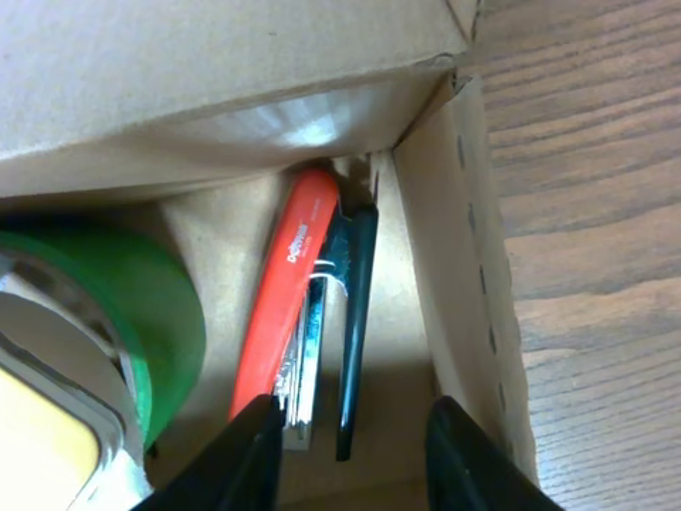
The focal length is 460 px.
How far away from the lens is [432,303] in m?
0.155

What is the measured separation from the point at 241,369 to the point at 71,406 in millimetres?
70

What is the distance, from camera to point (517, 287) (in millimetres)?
173

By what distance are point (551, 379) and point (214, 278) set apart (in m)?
0.136

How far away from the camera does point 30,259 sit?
0.122 m

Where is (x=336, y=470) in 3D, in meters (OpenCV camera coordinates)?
(-0.001, 0.085, 0.182)

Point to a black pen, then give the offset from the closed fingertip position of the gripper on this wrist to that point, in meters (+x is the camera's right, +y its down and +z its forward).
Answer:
(355, 327), offset (0.004, -0.009, 0.067)

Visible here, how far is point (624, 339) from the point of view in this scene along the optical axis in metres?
0.175

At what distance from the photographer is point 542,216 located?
0.169 meters

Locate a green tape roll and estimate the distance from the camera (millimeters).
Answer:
(156, 307), 145 millimeters

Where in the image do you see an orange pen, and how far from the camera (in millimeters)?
[284,307], 147 millimeters

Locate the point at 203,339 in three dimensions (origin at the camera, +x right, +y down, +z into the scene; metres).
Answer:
(-0.051, 0.032, 0.174)

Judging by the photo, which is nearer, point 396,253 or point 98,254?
point 98,254

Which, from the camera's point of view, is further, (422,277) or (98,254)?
(422,277)

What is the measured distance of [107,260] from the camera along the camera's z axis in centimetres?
13.9

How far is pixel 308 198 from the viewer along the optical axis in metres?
0.145

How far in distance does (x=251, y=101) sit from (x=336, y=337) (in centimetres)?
11.6

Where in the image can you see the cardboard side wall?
[463,284]

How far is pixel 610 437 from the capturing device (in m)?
0.180

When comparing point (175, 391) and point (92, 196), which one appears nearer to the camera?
point (92, 196)

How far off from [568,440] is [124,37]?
198 mm
